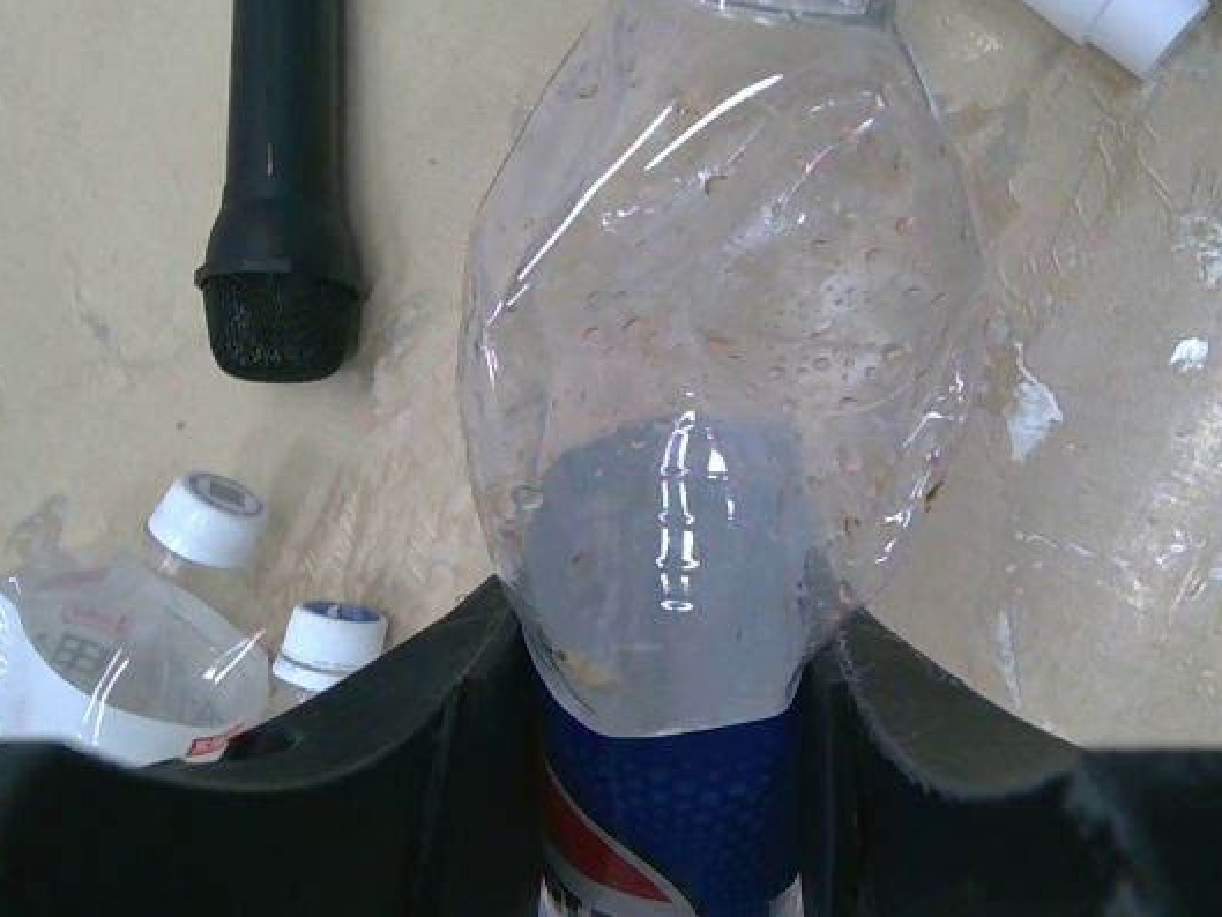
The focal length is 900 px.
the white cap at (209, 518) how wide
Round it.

About 3cm

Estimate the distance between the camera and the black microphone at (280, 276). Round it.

About 28cm

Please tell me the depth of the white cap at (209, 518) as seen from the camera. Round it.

About 27cm

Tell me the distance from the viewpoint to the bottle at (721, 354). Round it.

About 8cm

